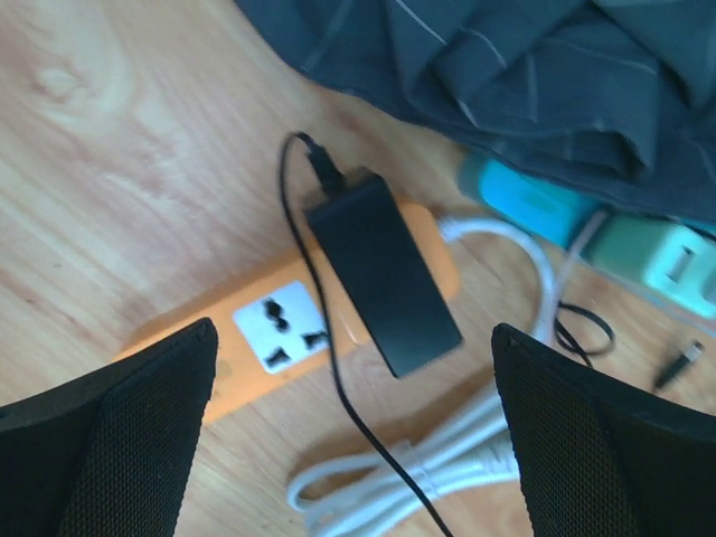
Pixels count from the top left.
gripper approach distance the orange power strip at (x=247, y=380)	2.1 cm.
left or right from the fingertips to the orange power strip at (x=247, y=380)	Left.
